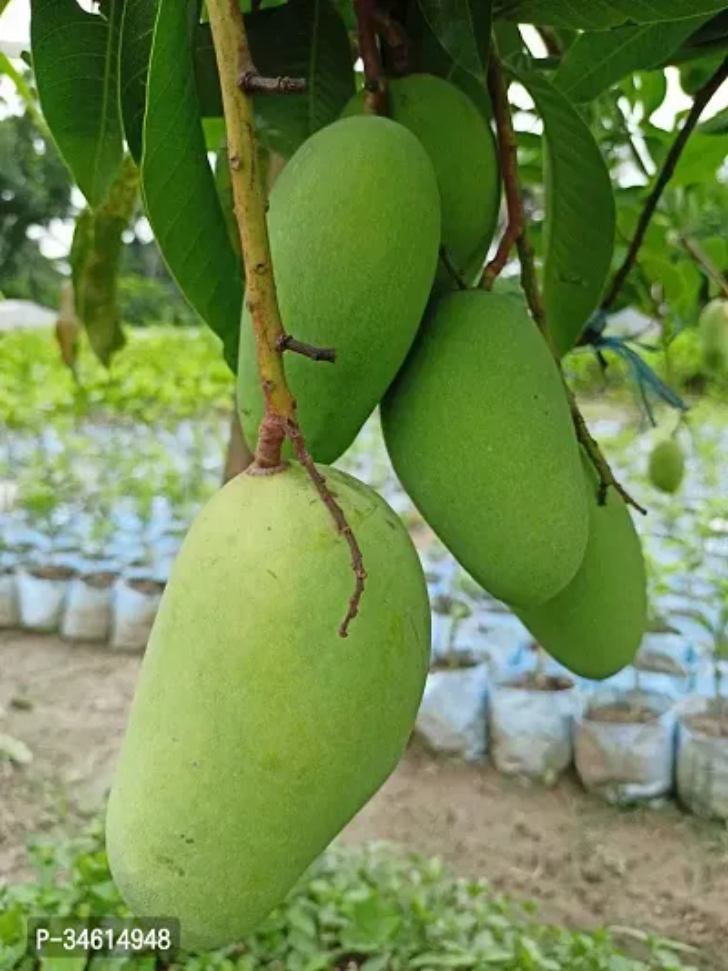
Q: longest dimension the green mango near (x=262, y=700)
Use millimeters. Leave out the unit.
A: 145
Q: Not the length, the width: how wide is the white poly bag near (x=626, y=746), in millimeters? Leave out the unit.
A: 135
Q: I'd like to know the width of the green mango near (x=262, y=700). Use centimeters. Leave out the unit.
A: 8.0
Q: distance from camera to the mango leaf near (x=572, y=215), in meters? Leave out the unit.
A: 0.743
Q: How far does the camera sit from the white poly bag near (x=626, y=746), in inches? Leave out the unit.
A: 84.2
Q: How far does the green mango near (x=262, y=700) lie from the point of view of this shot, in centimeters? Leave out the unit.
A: 51.9
